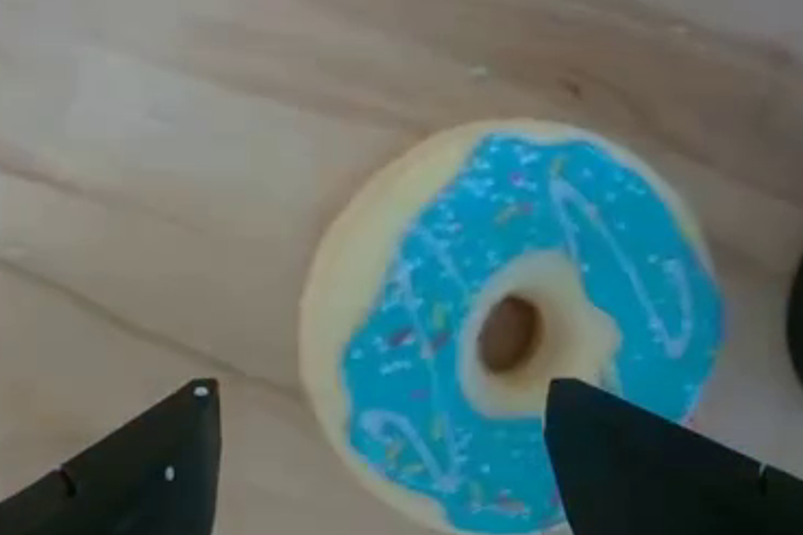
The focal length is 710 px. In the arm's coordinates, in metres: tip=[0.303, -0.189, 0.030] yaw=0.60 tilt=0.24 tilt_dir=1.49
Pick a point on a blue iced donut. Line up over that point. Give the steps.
Blue iced donut: at (512, 333)
Where the gripper would land: (367, 381)
Gap right in the picture: about 0.032 m
Gap up in the picture: about 0.004 m
Picture right, in the arm's axes = (cos(yaw), sin(yaw)) = (cos(0.60), sin(0.60)) = (0.825, 0.565)
Picture up, in the arm's axes = (-sin(yaw), cos(yaw)) = (-0.565, 0.825)
Move = gap right * picture right + gap up * picture up = 0.032 * (0.825, 0.565) + 0.004 * (-0.565, 0.825) = (0.024, 0.021) m
Target = tip + move = (0.303, -0.189) + (0.024, 0.021) = (0.327, -0.168) m
Distance to move = sqrt(0.024^2 + 0.021^2) = 0.032 m
Lined up before moving (within 0.02 m)? 0.032 >= 0.02, so no
